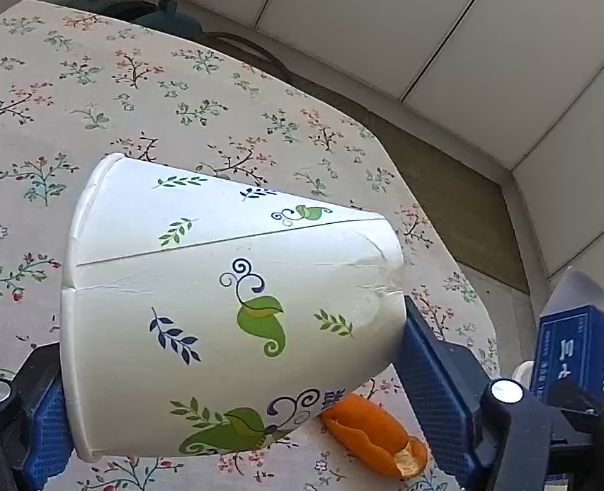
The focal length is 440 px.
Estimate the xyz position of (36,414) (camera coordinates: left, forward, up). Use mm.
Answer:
(50, 69, -35)

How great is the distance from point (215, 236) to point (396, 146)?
3.344ft

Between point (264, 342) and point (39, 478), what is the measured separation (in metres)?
0.056

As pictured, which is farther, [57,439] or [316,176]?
[316,176]

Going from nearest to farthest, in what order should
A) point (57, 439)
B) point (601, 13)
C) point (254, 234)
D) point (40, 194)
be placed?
point (57, 439)
point (254, 234)
point (40, 194)
point (601, 13)

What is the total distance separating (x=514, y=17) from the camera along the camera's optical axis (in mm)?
817

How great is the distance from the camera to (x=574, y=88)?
0.919 meters

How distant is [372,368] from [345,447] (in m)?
0.191

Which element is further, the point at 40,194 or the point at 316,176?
the point at 316,176

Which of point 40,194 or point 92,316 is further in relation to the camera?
point 40,194

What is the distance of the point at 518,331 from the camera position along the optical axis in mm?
882

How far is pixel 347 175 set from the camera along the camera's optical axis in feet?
1.411

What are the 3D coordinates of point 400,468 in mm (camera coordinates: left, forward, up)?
(-70, 268, -153)

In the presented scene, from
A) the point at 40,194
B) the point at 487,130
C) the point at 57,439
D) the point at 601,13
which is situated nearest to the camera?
the point at 57,439

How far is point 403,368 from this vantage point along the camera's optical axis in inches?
4.36

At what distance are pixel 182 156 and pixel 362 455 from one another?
258mm

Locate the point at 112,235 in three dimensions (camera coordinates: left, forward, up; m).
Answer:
(0.040, 0.087, 0.002)

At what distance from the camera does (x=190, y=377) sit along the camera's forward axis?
3.47 inches

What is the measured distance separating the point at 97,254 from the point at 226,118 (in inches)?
12.71

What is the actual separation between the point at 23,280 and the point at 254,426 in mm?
203

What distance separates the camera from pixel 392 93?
102.0 cm

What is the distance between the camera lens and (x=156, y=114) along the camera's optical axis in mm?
345

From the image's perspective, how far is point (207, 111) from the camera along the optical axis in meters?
0.377
